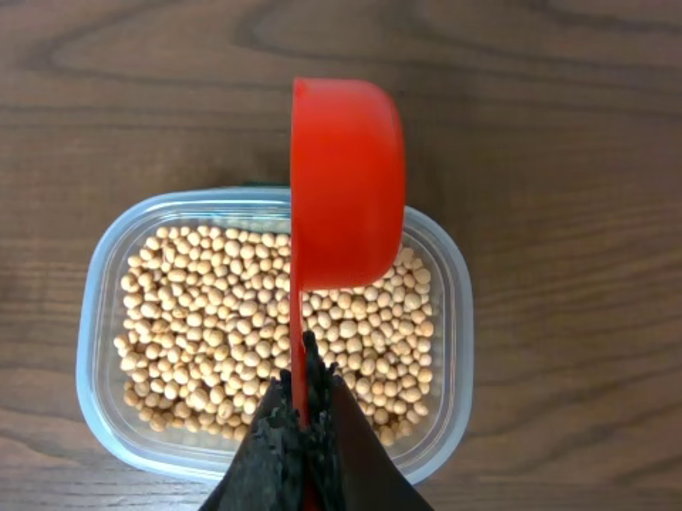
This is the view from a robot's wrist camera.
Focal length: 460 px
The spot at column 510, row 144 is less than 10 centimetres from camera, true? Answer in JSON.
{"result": false}
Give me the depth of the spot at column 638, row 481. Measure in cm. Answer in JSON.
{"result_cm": 25.0}
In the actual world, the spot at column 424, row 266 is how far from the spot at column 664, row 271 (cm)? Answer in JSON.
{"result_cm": 15.0}
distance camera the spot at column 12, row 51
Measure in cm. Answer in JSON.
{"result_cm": 27.4}
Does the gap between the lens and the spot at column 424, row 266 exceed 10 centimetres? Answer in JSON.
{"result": true}
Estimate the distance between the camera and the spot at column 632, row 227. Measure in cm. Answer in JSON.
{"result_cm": 26.9}
